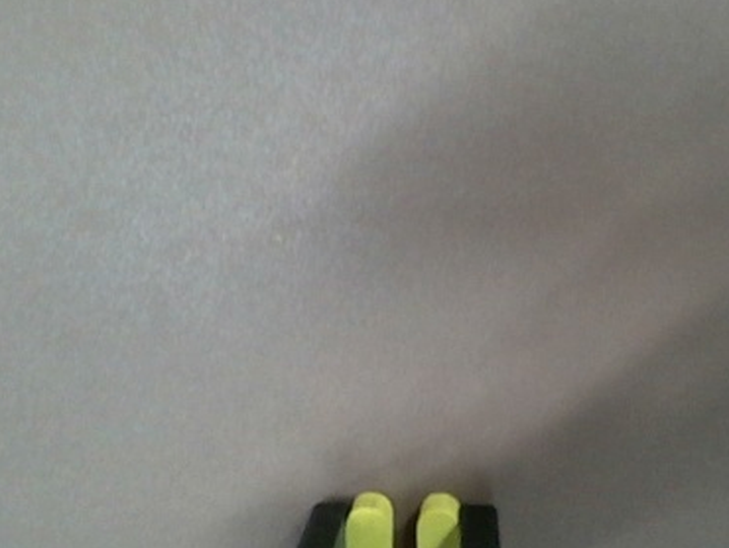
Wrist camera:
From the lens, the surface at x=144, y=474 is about 0.166 metres away.
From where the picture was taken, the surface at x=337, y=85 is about 0.148 metres away.
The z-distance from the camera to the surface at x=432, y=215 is 0.148 metres.
